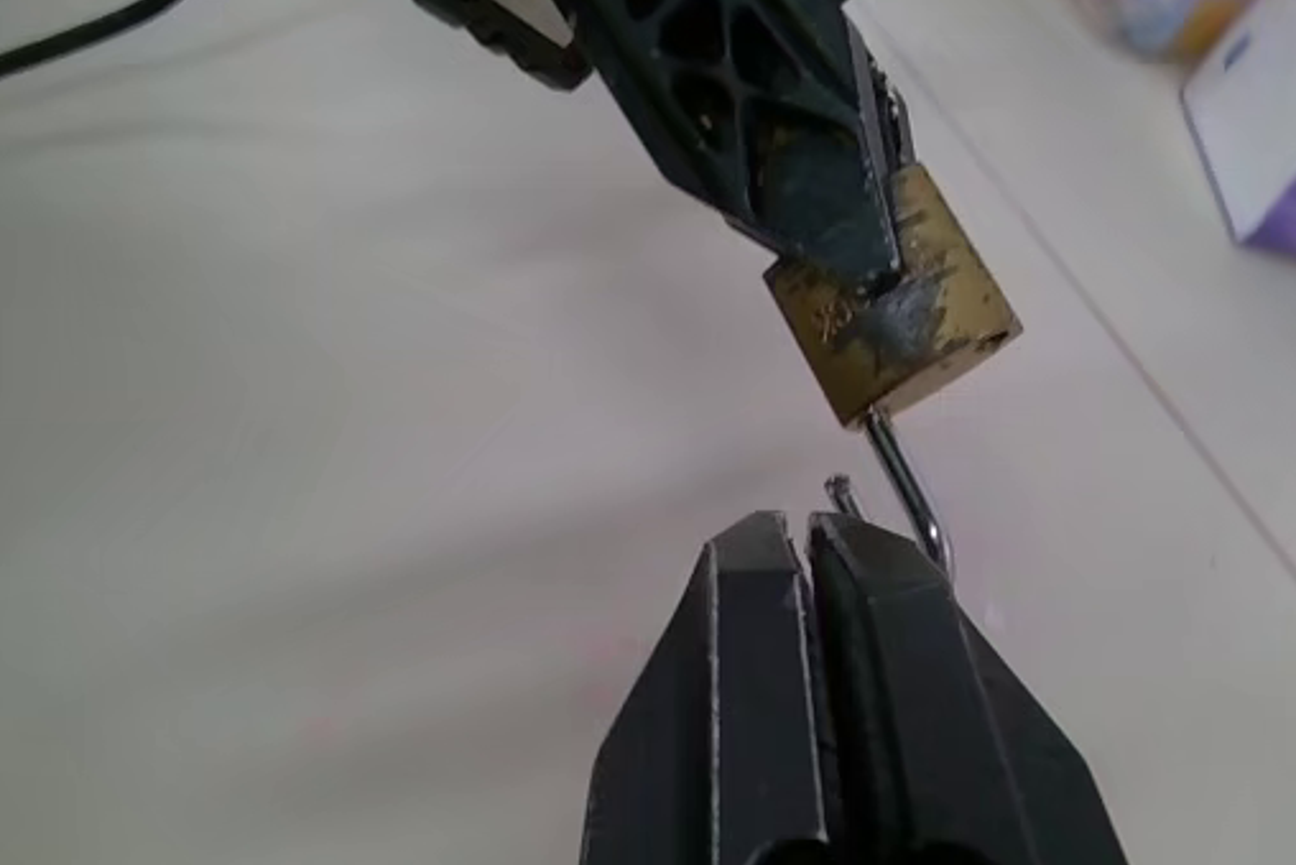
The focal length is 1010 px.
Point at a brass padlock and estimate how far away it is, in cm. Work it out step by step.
Location: (883, 353)
Edges: (805, 350), (972, 247)
Span in the image = √((972 - 805)² + (350 - 247)²) = 196 px
Physical span ≈ 2.4 cm
Distance from the camera = focal length · physical span / span in the image = 1010 · 2.4 / 196 = 12.4 cm
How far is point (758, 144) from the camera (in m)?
0.120
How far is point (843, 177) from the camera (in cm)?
11.9
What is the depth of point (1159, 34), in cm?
39.9
